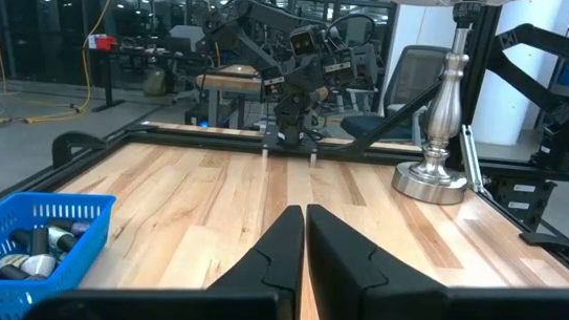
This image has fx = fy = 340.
Check whether the distance from the camera to the spot at (340, 154) is below 200 cm. Yes
Okay, how far behind the spot at (154, 247) does the spot at (87, 109) sit? Use a full sentence. From the camera, the spot at (87, 109) is more distant than the spot at (154, 247) by 397.5 cm.
Find the real distance, not the image one, between the pale bottle at (30, 265) and the spot at (265, 73). Use a full sentence. The estimated distance from the spot at (265, 73) to the pale bottle at (30, 265) is 49.7 cm.
i need the depth for the pale bottle at (30, 265)
Use a full sentence. From where the picture was taken, the pale bottle at (30, 265) is about 31.2 cm away.
What distance is the spot at (170, 40) from the camera at? Use a full sentence. Along the camera's viewing axis, the spot at (170, 40) is 461.7 cm out.
